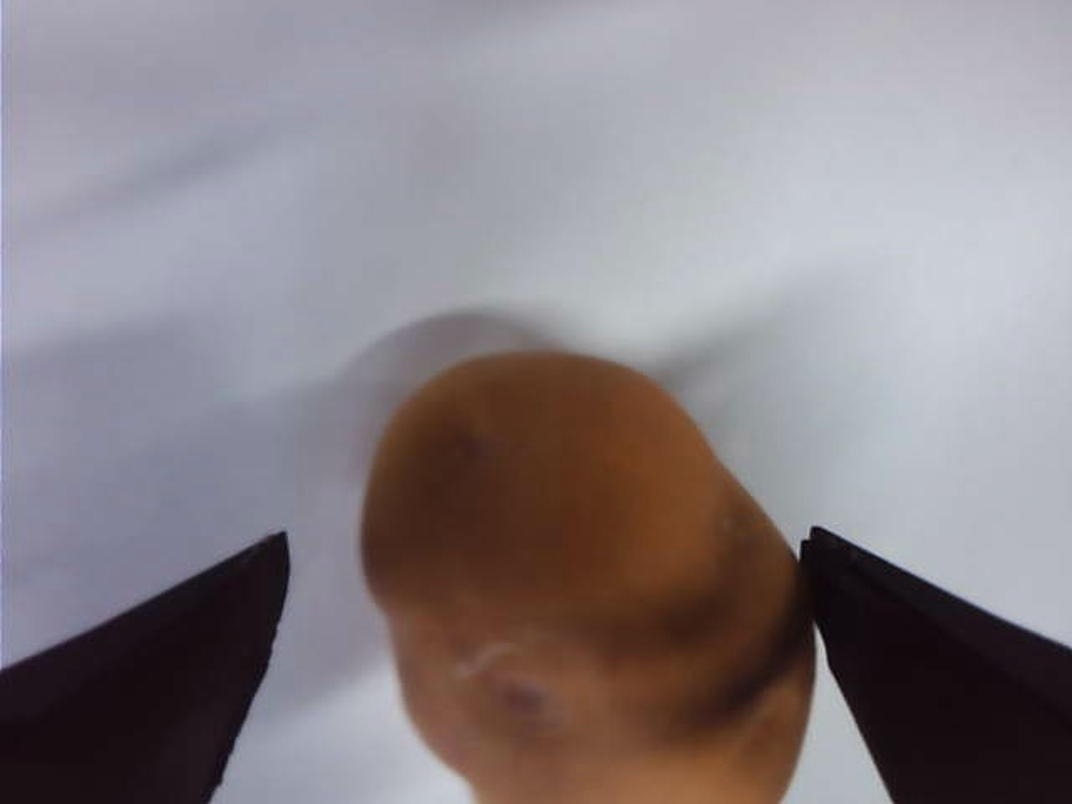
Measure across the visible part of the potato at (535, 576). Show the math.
True size ≈ 6.6 cm
Edge pixels: (365, 576), (798, 576)
Size in the image = 798 − 365 = 433 px
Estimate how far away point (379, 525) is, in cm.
11.4
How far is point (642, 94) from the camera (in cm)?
16.2
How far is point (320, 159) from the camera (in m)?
0.151
